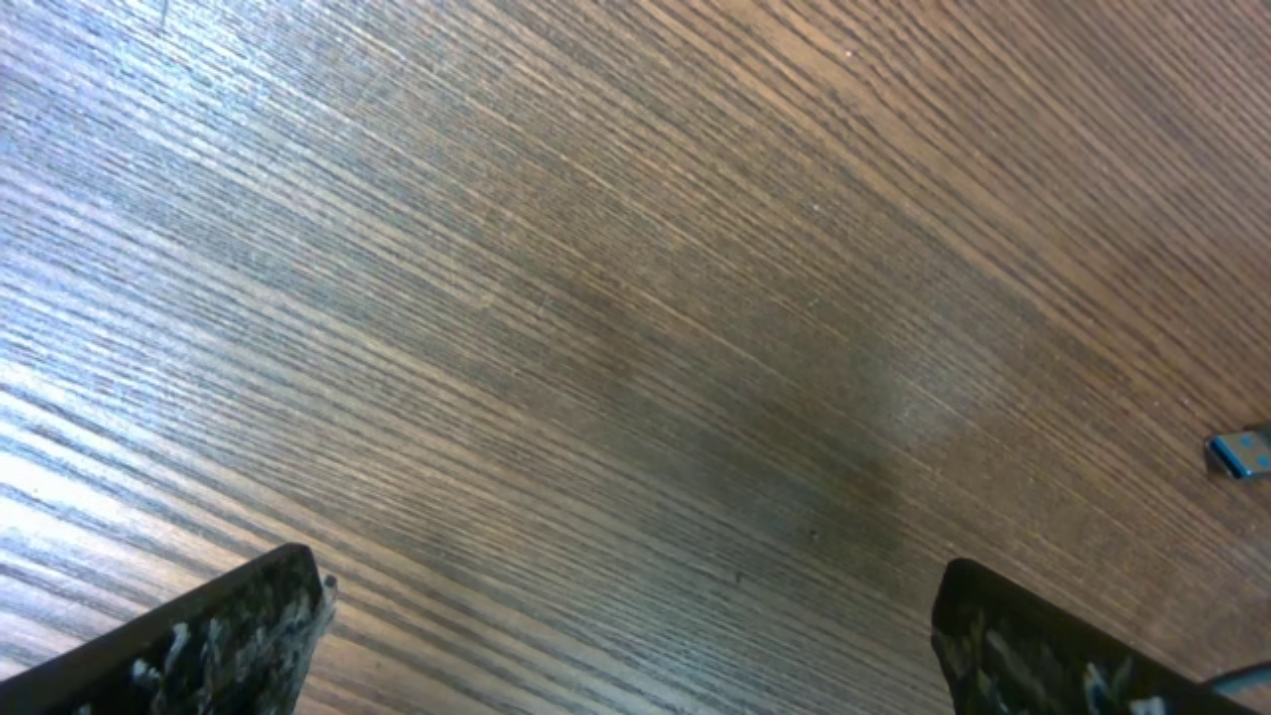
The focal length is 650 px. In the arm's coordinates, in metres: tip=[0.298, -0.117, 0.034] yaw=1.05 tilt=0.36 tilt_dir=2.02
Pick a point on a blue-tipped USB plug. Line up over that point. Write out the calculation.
Blue-tipped USB plug: pixel (1238, 449)
Spot straight below the gripper: (587, 478)
Offset right in the image ≈ 0.180 m
Offset up in the image ≈ -0.003 m
Image right, in the arm's axes = (cos(yaw), sin(yaw)) = (cos(1.05), sin(1.05)) = (0.498, 0.867)
Image up, in the arm's axes = (-sin(yaw), cos(yaw)) = (-0.867, 0.498)
Move = offset right * image right + offset up * image up = 0.180 * (0.498, 0.867) + (-0.003) * (-0.867, 0.498) = (0.092, 0.155) m
New position = tip + move = (0.298, -0.117) + (0.092, 0.155) = (0.390, 0.038) m
Length of the move = sqrt(0.092^2 + 0.155^2) = 0.180 m
Already lined up (within 0.02 m)? 0.180 >= 0.02, so no
